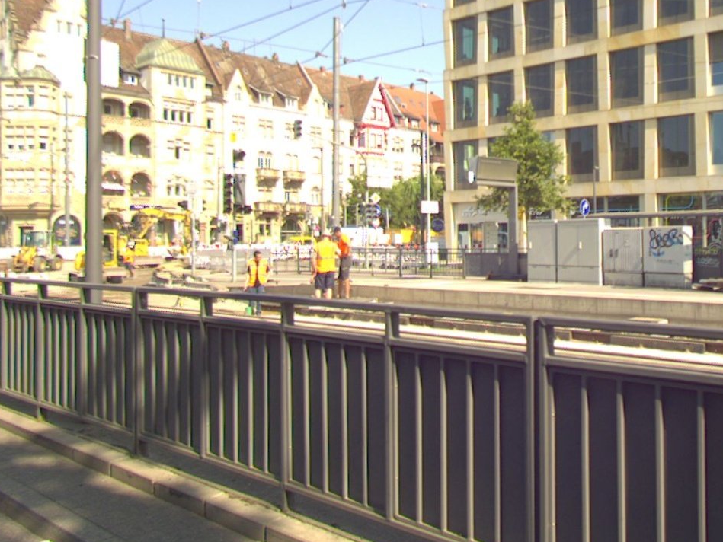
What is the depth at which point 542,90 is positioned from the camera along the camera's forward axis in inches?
1638

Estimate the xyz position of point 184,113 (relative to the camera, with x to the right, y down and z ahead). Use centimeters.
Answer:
(-1704, -1515, 7710)

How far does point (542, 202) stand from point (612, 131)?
27.2ft

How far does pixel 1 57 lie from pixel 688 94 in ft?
202

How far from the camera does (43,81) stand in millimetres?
69408

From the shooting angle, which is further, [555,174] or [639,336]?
[555,174]

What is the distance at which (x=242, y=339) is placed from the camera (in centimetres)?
905

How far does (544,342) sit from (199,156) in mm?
70150

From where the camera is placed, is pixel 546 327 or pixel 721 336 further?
pixel 546 327

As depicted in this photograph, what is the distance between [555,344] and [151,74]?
230ft

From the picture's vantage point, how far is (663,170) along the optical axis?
3605 cm

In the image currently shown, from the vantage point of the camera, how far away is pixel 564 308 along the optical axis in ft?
48.7

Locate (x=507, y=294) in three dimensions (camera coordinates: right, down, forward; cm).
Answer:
(313, 50, 1589)

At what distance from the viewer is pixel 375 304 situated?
1888 centimetres

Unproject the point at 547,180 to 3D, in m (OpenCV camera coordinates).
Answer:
(8.55, -4.04, 33.82)

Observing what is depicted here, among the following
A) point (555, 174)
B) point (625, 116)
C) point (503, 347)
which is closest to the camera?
point (503, 347)

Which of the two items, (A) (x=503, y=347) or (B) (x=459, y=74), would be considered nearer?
(A) (x=503, y=347)

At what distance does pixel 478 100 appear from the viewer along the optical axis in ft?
146

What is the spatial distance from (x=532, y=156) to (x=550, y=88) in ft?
28.1

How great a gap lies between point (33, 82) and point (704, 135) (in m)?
57.0

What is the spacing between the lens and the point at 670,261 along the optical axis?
678 inches

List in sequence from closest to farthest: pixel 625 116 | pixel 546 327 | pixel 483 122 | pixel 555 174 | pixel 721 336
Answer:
pixel 721 336 → pixel 546 327 → pixel 555 174 → pixel 625 116 → pixel 483 122

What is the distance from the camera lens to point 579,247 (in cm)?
1931
